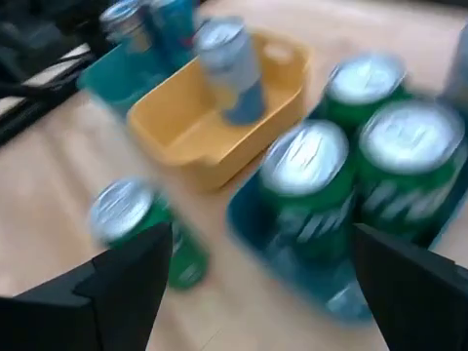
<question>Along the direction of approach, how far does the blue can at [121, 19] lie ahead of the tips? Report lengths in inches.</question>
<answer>Still 15in.</answer>
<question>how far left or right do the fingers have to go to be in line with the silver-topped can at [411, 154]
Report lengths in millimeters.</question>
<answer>For the silver-topped can at [411, 154]: 100mm right.</answer>
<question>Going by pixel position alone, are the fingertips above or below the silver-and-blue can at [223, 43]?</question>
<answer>In the photo, the fingertips are below the silver-and-blue can at [223, 43].</answer>
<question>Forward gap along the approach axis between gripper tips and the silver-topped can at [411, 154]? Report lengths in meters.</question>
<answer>Roughly 0.09m ahead of the tips.</answer>
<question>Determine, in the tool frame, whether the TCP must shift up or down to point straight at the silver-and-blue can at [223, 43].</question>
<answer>Shift up.</answer>
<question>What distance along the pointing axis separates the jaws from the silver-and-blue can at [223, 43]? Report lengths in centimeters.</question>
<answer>Approx. 26cm.</answer>
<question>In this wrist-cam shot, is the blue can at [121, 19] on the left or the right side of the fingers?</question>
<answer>The answer is left.</answer>
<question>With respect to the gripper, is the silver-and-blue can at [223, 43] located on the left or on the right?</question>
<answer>Left, judging by the image.</answer>
